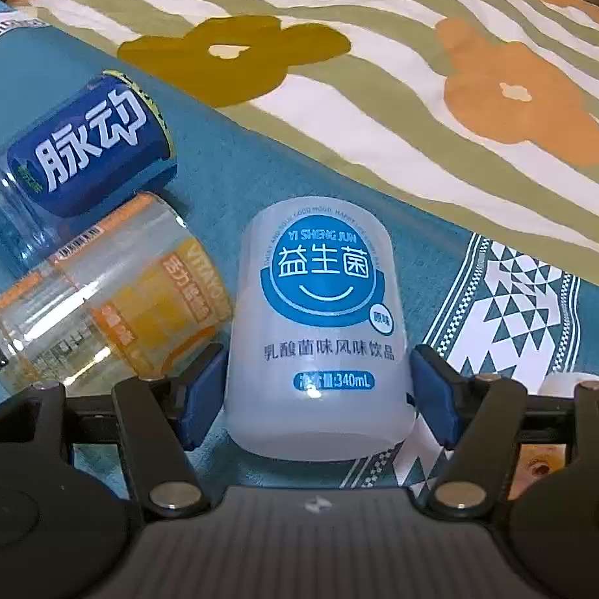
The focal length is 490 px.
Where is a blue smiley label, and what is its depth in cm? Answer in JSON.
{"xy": [323, 269], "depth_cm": 14.4}
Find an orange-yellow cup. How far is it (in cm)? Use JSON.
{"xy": [101, 308], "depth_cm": 13.4}
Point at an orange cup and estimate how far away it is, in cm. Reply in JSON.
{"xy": [536, 464], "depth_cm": 12.1}
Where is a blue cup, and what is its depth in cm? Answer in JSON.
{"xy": [69, 172], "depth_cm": 16.5}
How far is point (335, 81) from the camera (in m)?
0.523
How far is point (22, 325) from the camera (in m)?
0.125
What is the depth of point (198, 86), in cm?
54.1
